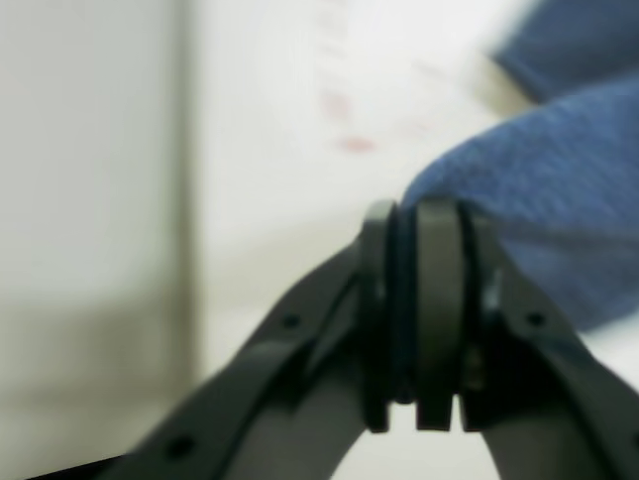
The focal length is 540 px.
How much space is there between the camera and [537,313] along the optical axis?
0.266 ft

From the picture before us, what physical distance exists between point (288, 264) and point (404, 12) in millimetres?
196

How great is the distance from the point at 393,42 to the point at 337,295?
12.46 inches

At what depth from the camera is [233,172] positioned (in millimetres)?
479

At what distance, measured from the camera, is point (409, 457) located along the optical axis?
1.076 feet

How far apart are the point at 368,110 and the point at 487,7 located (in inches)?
4.08

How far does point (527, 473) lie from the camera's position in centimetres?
7.6

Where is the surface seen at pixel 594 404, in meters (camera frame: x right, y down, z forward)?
(0.034, 0.020, 0.060)

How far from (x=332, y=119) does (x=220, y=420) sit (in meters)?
0.355

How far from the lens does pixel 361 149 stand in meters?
0.381

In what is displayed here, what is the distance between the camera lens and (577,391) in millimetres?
63

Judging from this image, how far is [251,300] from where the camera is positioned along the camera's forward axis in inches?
17.45

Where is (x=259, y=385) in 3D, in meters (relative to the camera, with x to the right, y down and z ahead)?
(-0.007, 0.019, 0.072)

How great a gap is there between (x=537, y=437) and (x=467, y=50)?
0.986 ft

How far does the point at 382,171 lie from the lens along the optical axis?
366 millimetres

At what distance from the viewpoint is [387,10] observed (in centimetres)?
37.5

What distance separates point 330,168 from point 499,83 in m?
0.139

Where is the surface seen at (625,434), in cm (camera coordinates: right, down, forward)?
(3.5, 2.2, 5.5)
